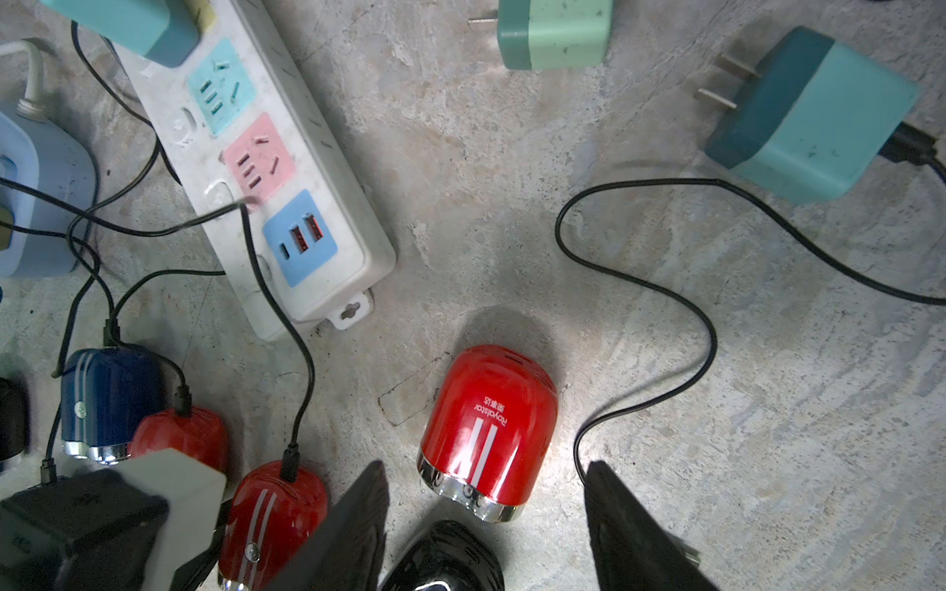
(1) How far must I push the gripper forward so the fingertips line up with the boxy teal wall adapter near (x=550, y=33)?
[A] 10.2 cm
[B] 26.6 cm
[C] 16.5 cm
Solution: A
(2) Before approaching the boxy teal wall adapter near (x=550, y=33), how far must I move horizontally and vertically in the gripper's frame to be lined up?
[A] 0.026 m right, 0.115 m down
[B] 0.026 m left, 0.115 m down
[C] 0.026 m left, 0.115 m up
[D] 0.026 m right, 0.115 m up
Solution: D
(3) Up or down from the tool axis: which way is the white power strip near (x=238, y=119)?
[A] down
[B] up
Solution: B
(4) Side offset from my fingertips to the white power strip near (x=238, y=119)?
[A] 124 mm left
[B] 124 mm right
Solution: A
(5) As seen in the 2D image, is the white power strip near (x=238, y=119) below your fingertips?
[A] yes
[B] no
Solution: B
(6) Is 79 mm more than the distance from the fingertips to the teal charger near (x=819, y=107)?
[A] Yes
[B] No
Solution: B
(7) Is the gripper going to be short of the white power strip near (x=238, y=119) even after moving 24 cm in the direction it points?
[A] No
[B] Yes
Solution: A
